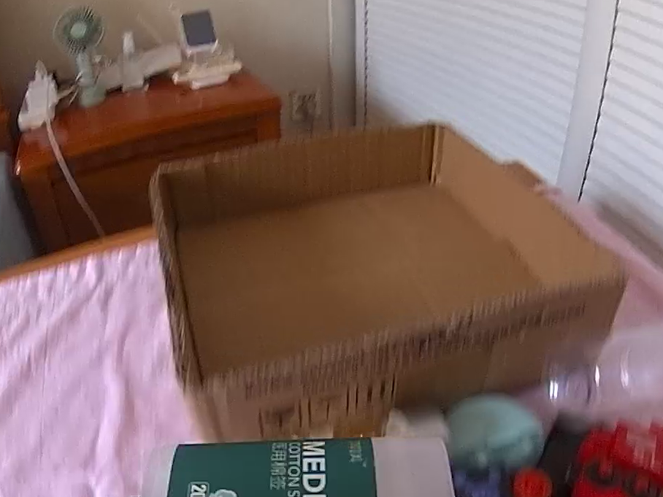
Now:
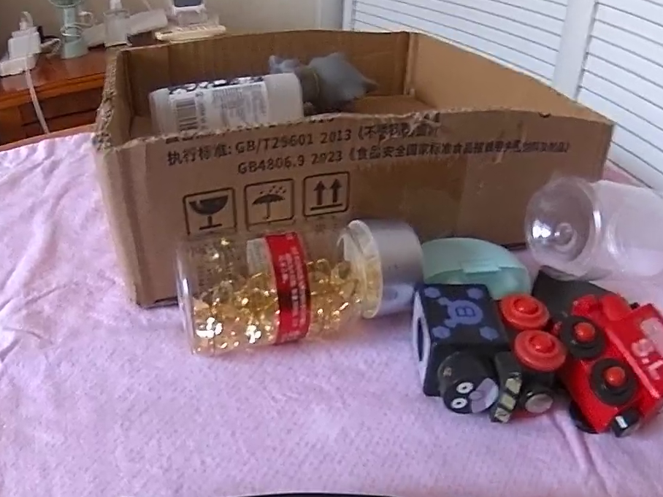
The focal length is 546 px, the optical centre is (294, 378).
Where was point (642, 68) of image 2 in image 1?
[658, 115]
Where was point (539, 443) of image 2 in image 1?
out of view
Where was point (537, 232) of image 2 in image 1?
[553, 389]
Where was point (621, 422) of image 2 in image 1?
out of view
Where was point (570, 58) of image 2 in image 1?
[587, 101]
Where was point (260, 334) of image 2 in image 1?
out of view
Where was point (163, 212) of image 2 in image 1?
[242, 426]
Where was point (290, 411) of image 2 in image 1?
out of view
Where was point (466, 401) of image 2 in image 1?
out of view
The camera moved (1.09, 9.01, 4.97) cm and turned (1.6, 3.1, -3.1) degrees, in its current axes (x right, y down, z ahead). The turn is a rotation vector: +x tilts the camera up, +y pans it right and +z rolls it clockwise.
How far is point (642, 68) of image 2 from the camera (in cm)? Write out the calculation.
Same point in image 1: (658, 115)
Lens distortion: too large to triangulate
Depth ≈ 46.6 cm
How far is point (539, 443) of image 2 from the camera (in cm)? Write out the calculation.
Same point in image 1: out of view, so can't triangulate
Depth ≈ 18.1 cm
